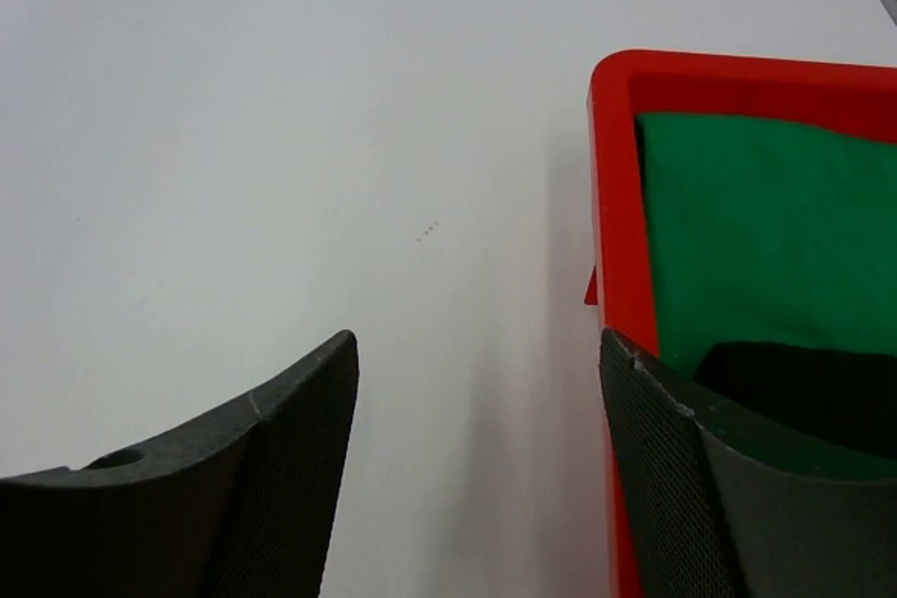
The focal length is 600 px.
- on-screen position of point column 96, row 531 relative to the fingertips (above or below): below
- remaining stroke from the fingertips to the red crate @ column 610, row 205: 5.4 centimeters
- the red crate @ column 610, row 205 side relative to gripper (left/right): right
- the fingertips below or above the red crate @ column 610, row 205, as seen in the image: below
